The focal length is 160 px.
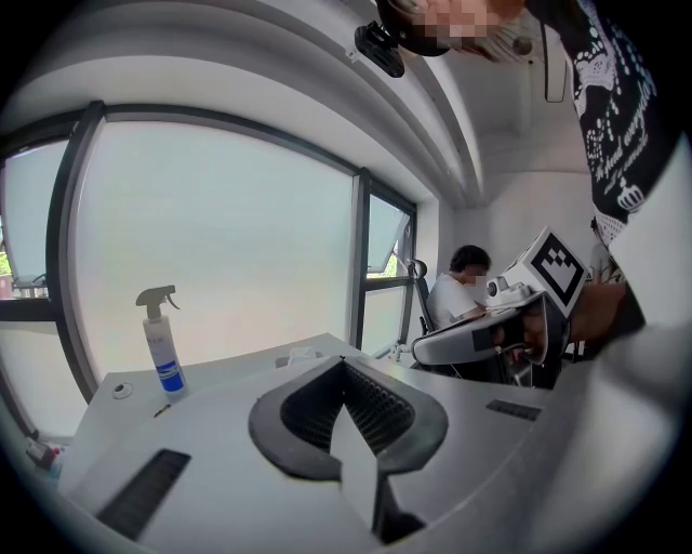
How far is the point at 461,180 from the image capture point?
4.387ft

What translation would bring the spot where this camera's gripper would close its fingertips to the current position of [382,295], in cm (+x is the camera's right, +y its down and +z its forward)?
(35.9, 13.0, 143.1)

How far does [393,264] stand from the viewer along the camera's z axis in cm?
185.6

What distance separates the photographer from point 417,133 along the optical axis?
0.87 m

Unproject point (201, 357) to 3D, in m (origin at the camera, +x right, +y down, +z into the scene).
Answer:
(-0.686, 0.390, 0.591)

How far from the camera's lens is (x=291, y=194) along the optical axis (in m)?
0.85

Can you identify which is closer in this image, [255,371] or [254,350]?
[255,371]

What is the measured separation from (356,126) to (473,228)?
234.7 cm

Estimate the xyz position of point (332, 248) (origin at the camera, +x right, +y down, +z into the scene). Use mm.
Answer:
(-78, -193, 1092)

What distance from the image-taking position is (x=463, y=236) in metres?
2.16

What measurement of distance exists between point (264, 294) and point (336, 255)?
540 mm

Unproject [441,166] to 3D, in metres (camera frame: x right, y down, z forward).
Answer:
(0.899, -1.023, 1.204)

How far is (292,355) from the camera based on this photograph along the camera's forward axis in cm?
32.3

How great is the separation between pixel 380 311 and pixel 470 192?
1.80 meters

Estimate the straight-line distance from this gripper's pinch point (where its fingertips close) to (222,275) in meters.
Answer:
0.80

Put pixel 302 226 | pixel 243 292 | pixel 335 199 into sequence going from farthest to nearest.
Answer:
pixel 335 199, pixel 302 226, pixel 243 292

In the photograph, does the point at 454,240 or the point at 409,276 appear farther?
the point at 454,240

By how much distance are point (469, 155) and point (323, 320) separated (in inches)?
72.52

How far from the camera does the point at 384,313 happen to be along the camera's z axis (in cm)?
160.4

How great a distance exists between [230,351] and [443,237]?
2.19 meters

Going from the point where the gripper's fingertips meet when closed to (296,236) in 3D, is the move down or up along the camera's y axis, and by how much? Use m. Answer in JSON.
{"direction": "up", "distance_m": 0.287}

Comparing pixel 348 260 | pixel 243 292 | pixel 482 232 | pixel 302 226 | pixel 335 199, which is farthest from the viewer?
pixel 482 232

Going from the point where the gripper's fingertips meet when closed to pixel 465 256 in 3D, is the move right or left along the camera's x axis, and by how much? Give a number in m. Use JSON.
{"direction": "right", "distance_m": 0.826}

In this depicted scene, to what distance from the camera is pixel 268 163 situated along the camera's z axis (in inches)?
28.94

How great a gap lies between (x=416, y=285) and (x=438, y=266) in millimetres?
662

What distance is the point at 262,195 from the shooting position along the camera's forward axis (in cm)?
74.4

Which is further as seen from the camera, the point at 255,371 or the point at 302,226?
the point at 302,226
